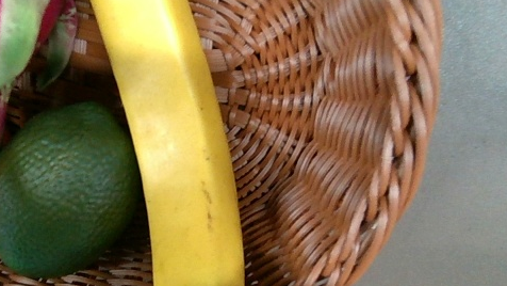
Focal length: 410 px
Q: Measure the width of the green fruit at (63, 188) from the image. Tell me briefly.
A: Measured across, the green fruit at (63, 188) comes to 3.0 inches.
